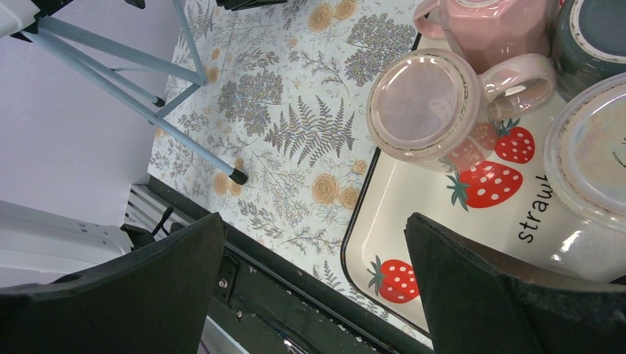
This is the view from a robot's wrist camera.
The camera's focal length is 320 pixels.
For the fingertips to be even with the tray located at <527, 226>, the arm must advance 68 mm.
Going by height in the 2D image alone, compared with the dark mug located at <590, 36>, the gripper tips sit lower.
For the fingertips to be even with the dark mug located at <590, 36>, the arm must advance 114 mm.
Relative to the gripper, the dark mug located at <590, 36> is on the right.
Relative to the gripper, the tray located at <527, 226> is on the right.
